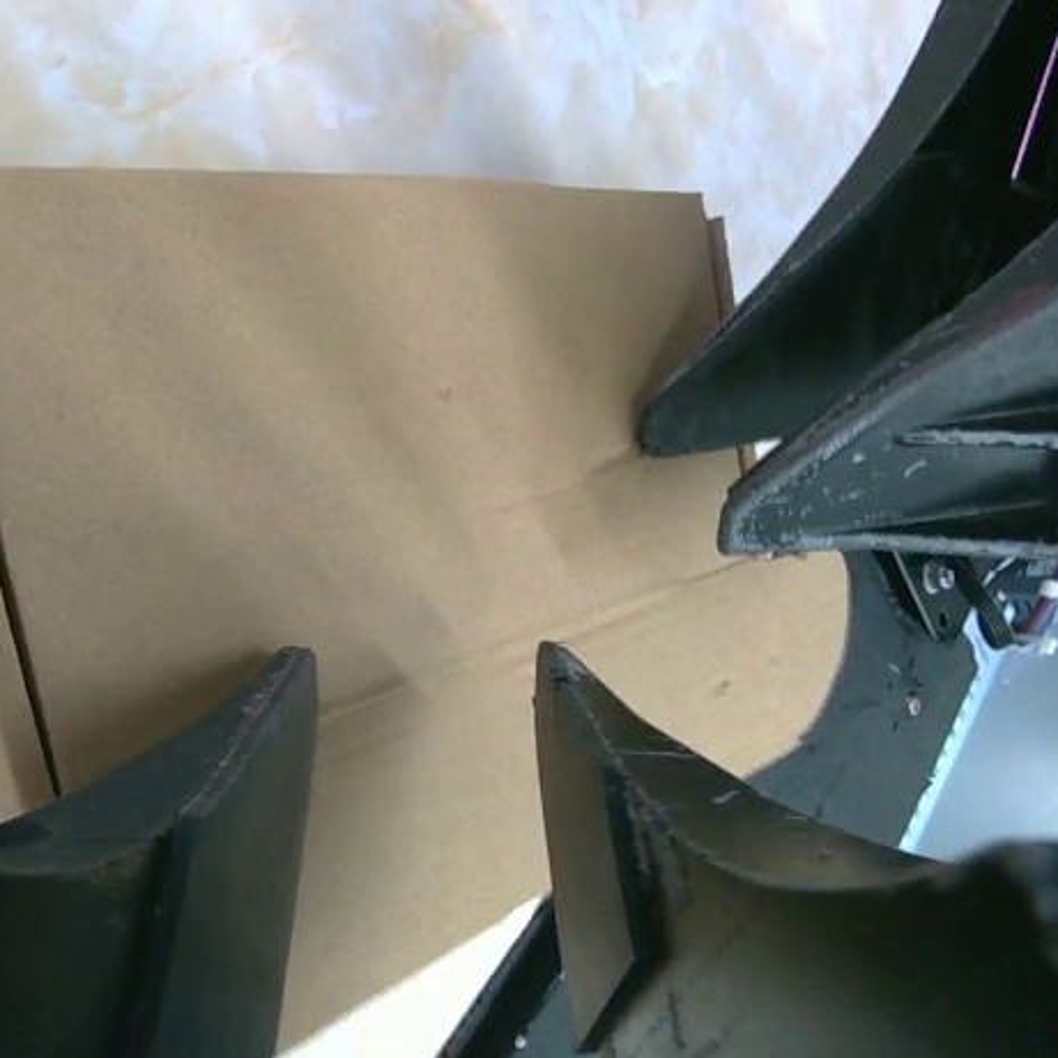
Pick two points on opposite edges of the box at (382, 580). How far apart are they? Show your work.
Actual size ≈ 14.0 cm
Opposite edges: (287, 176), (466, 937)
Apparent size = √((466 - 287)² + (937 - 176)²) = 782 px
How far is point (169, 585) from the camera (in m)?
0.138
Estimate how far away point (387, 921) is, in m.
0.157
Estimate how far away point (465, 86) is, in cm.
24.0
